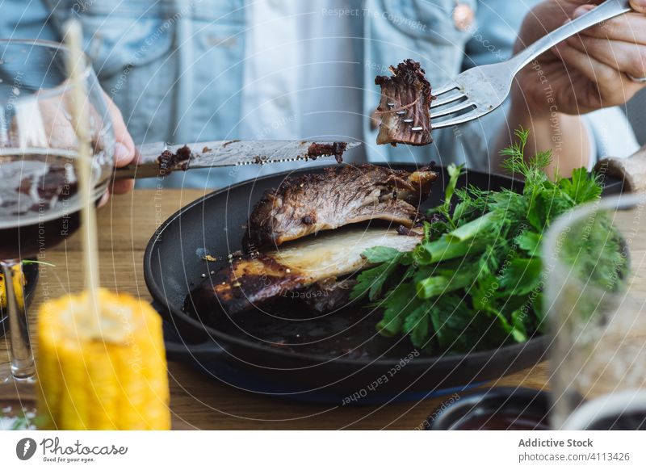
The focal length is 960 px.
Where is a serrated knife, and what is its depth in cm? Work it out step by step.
Position in the image: (226, 155)
Opposite edges: (115, 169), (359, 143)
Span in the image = √((359 - 115)² + (169 - 143)²) = 245 px
Real span ≈ 14.6 cm
Distance from the camera = focal length · real span / span in the image = 960 · 14.6 / 245 = 57.2 cm
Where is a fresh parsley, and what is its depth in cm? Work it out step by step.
Position in the image: (487, 260)
Opposite edges: (378, 323), (601, 190)
Span in the image = √((601 - 378)² + (323 - 190)²) = 260 px
Real span ≈ 13.4 cm
Distance from the camera = focal length · real span / span in the image = 960 · 13.4 / 260 = 49.5 cm
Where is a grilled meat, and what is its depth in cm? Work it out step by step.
Position in the image: (290, 270)
Opposite edges: (185, 306), (419, 233)
Span in the image = √((419 - 185)² + (306 - 233)²) = 245 px
Real span ≈ 13.6 cm
Distance from the camera = focal length · real span / span in the image = 960 · 13.6 / 245 = 53.3 cm
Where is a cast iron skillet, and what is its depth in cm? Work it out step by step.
Position in the image: (312, 342)
Opposite edges: (144, 268), (534, 362)
Span in the image = √((534 - 144)² + (362 - 268)²) = 401 px
Real span ≈ 19.7 cm
Distance from the camera = focal length · real span / span in the image = 960 · 19.7 / 401 = 47.2 cm
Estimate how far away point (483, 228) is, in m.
0.507
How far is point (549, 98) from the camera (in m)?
0.756
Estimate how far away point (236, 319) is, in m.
0.519
